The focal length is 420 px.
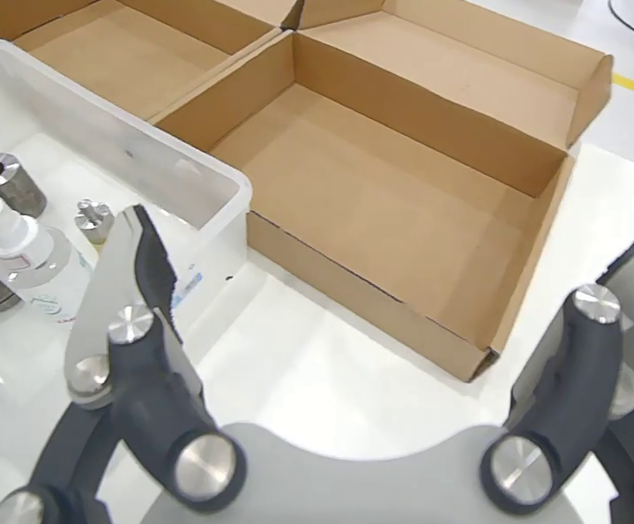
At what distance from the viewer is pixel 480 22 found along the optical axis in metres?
0.499

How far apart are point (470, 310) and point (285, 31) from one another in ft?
1.123

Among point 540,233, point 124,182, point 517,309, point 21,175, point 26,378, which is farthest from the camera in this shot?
point 124,182

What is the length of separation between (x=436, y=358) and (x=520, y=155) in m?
0.208

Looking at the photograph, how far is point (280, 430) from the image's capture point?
12.16 inches

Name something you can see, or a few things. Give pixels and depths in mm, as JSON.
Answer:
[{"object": "steel bushing", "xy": [6, 182], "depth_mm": 354}, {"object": "small stud", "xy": [92, 218], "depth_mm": 340}]

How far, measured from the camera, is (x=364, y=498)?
62 millimetres

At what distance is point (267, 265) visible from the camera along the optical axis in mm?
367

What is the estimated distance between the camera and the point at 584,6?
172.1 centimetres

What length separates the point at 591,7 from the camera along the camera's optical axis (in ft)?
5.657

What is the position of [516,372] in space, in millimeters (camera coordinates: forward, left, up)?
(322, -149, -86)

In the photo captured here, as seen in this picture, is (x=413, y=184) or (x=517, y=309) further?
(x=413, y=184)

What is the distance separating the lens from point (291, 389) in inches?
12.68

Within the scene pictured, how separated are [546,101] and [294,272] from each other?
1.100ft

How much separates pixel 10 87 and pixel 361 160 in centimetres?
33.3

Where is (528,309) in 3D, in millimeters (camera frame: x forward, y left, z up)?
(348, -176, -42)

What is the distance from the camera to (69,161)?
42.6cm

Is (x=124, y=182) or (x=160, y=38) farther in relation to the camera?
(x=160, y=38)
